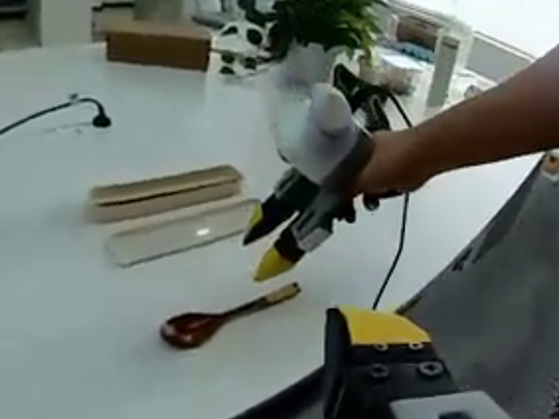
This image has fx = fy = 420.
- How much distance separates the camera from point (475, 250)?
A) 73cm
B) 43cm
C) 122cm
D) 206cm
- A
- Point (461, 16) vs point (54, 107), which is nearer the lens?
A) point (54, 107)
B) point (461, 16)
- A
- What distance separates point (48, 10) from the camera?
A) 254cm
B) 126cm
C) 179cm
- A
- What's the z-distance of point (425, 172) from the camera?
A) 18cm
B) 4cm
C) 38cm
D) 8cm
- C
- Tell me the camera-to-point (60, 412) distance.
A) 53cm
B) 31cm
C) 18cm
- B
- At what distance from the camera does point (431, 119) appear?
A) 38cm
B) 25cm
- A
